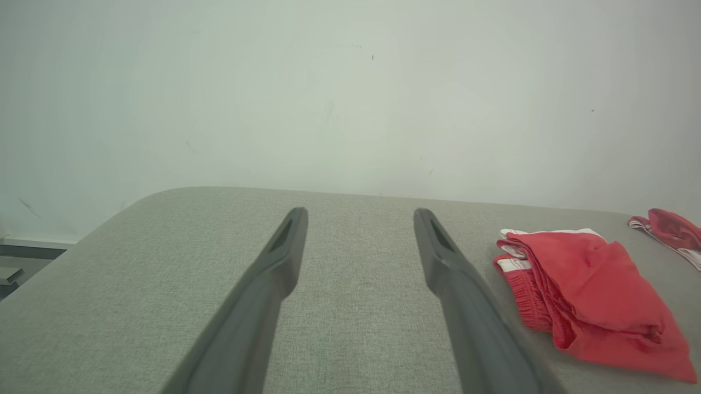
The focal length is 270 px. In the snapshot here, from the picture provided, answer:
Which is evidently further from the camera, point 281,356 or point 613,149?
point 613,149

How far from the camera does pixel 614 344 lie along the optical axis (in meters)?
0.210

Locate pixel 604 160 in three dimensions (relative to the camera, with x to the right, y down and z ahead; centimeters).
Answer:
(70.6, -13.6, 69.8)

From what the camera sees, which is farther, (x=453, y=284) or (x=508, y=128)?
(x=508, y=128)

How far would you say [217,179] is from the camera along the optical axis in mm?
651

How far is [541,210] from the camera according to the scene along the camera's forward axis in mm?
517

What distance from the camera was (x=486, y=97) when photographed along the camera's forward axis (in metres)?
0.610

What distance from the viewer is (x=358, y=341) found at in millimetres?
225

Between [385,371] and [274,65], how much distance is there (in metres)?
0.592

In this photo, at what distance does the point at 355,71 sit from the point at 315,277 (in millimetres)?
476

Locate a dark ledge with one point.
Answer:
[29,251]

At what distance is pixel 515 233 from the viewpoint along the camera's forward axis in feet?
1.064

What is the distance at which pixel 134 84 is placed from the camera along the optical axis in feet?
1.799

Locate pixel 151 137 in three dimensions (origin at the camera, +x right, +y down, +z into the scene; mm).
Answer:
(-466, -168, 597)

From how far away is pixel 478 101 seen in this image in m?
0.613

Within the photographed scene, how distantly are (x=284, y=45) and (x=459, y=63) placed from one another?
382mm

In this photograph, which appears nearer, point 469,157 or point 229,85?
point 229,85

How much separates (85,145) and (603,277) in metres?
0.970
